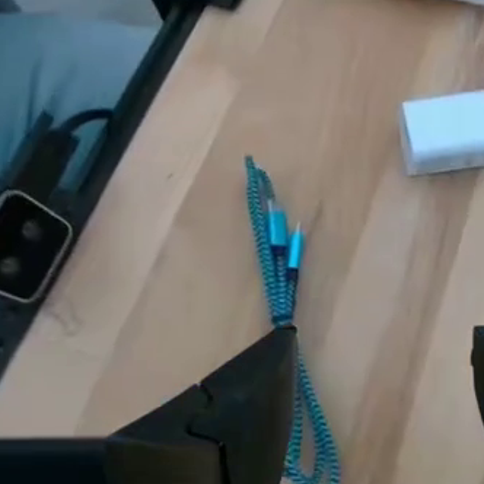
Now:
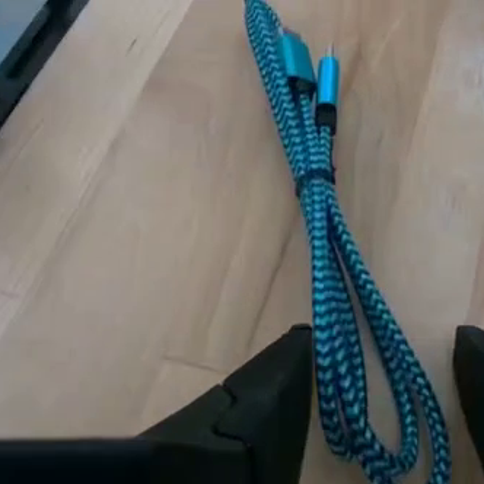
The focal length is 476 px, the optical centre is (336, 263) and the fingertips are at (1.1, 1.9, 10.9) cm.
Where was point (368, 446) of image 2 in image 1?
[294, 474]
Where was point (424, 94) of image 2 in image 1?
[357, 249]
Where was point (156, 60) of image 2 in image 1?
[185, 194]
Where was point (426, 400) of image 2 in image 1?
[330, 450]
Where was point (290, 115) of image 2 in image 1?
[270, 269]
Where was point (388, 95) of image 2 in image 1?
[335, 246]
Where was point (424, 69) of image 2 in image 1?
[359, 229]
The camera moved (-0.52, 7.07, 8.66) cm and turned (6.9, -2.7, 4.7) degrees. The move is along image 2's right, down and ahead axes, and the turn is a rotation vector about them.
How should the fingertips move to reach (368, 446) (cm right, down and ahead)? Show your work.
Match in image 1: (294, 474)
Lens distortion: small
Without the rotation = (294, 474) rotated by (-6.9, 2.7, -4.7) degrees = (335, 548)
Shift in y = 548 − 446 = 102 px
Pixels from centre = 548 − 263 = 285 px
Depth = (focal length × move down − pixels from centre × move ahead) ÷ shift = (476 × 7.07 − 285 × 8.66) ÷ 102 = (3365.32 − 2468.1) ÷ 102 = 897.22 ÷ 102 = 8.8 cm
Right of the camera = (x − centre x) × depth ÷ focal length = (368 − 336) × 8.8 ÷ 476 = 0.6 cm
Down from the camera = (y − centre y) × depth ÷ focal length = (446 − 263) × 8.8 ÷ 476 = 3.4 cm
Offset = (right, down, depth) − fingertips = (0.6, 3.4, 8.8) − (1.1, 1.9, 10.9) = (-0.5, 1.5, -2.1) cm
Is that point where the fingertips would close? maybe
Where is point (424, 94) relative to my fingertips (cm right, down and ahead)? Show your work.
Match in image 1: (357, 249)
Lens distortion: small
Without the rotation = (357, 249) rotated by (-6.9, 2.7, -4.7) degrees = (381, 304)
Shift in y = 304 − 94 = 210 px
Pixels from centre = 304 − 263 = 41 px
Depth = (focal length × move down − pixels from centre × move ahead) ÷ shift = (476 × 7.07 − 41 × 8.66) ÷ 210 = (3365.32 − 355.06) ÷ 210 = 3010.26 ÷ 210 = 14.3 cm
Right of the camera = (x − centre x) × depth ÷ focal length = (424 − 336) × 14.3 ÷ 476 = 2.6 cm
Down from the camera = (y − centre y) × depth ÷ focal length = (94 − 263) × 14.3 ÷ 476 = -5.1 cm
Offset = (right, down, depth) − fingertips = (2.6, -5.1, 14.3) − (1.1, 1.9, 10.9) = (1.5, -7.0, 3.4) cm
Is that point where the fingertips would close? no
